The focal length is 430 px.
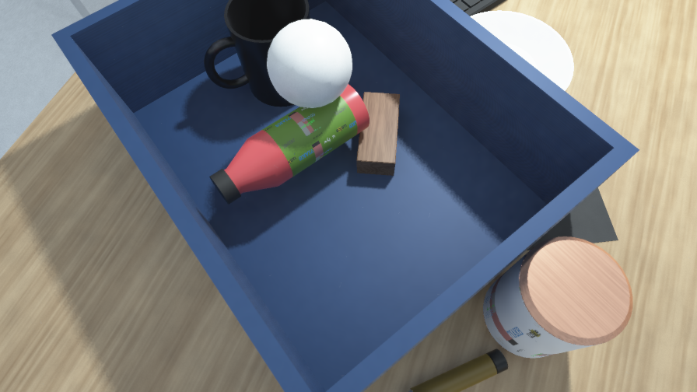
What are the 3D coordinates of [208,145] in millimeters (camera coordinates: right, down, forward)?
(-152, -55, 473)

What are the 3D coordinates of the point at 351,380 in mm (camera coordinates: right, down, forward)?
(2, 111, 262)

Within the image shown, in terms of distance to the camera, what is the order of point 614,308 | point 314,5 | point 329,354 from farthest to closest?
1. point 314,5
2. point 329,354
3. point 614,308

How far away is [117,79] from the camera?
0.451m

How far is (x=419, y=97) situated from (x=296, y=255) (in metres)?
0.225

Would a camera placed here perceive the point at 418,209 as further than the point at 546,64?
No

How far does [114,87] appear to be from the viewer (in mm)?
456

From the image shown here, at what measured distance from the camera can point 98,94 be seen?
360 millimetres

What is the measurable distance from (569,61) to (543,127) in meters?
0.163

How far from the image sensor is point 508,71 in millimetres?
365

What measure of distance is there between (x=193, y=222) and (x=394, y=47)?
1.005 feet

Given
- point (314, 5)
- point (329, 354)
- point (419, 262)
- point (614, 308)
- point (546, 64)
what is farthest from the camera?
point (314, 5)

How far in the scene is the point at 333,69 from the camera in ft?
1.147

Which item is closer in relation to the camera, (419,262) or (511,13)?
(419,262)

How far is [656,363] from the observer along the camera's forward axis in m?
0.370

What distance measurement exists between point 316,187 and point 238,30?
0.184 m

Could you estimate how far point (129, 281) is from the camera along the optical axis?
0.416 metres

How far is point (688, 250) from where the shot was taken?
41.0 centimetres

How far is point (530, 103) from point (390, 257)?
0.184 meters

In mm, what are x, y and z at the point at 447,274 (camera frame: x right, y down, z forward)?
(92, 73, 405)

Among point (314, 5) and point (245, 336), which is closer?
point (245, 336)

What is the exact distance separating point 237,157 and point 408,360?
0.761ft

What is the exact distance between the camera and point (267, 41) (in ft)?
1.321
